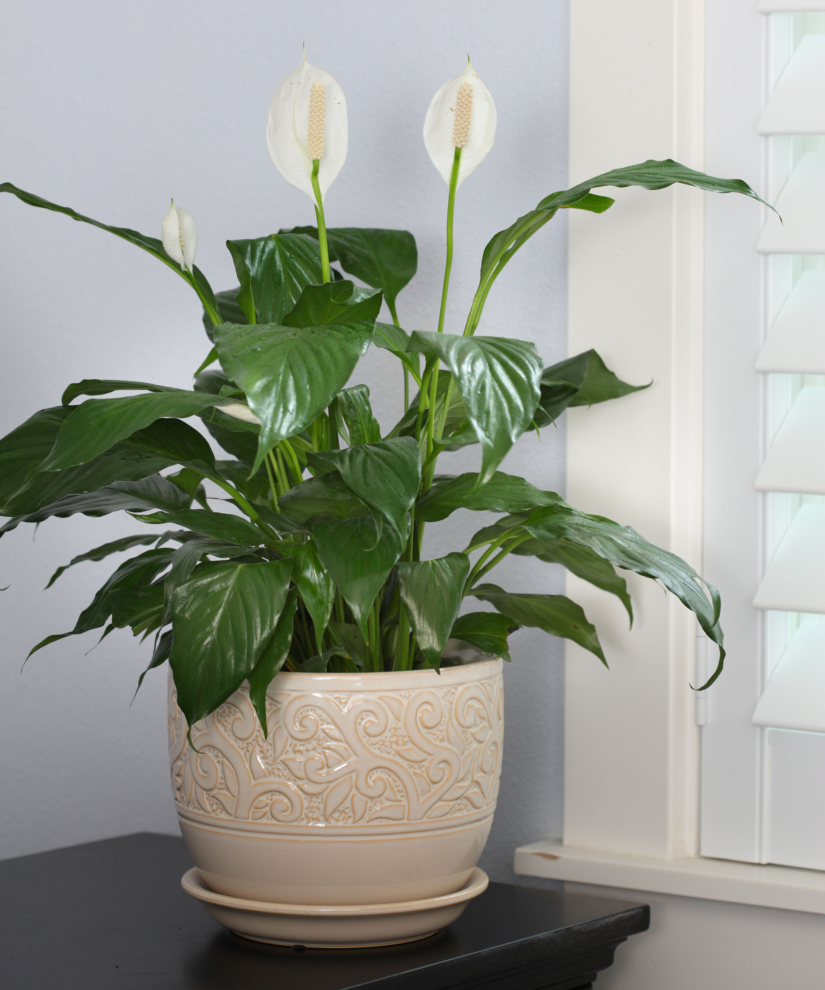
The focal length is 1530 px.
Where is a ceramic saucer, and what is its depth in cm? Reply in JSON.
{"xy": [335, 917], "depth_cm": 95.5}
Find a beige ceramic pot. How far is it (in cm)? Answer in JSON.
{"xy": [344, 787], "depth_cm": 93.5}
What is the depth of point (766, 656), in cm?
111.7
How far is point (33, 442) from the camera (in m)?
0.933
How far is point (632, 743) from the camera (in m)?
1.136
